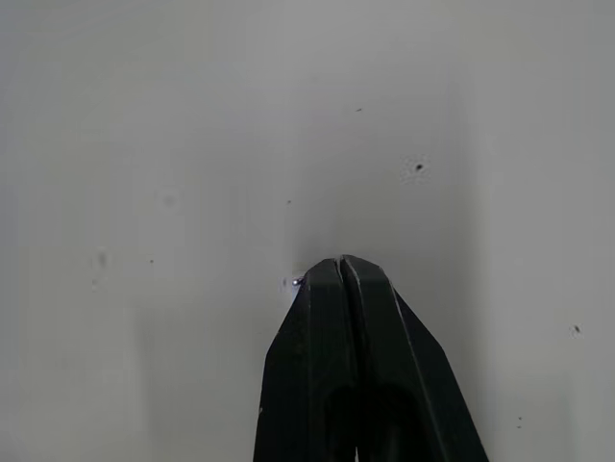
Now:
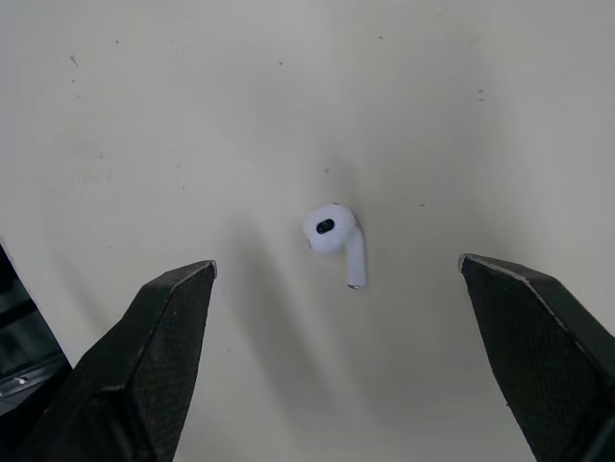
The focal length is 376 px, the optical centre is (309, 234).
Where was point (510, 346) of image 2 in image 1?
on the gripper
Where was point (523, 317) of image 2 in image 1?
on the gripper
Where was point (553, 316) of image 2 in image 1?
on the gripper
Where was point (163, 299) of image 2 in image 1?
on the gripper
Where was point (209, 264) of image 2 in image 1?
on the gripper
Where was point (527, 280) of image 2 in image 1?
on the gripper
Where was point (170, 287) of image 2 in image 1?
on the gripper
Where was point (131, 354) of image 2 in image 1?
on the gripper
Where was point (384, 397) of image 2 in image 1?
out of view
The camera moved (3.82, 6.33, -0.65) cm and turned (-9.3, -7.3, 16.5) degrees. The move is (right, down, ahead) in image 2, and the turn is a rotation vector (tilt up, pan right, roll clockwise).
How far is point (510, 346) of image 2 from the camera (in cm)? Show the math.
Match in image 1: it moves with the camera, so can't triangulate
Depth by eye ≈ 7.8 cm
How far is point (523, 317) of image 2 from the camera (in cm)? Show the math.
Match in image 1: it moves with the camera, so can't triangulate
Depth by eye ≈ 7.3 cm
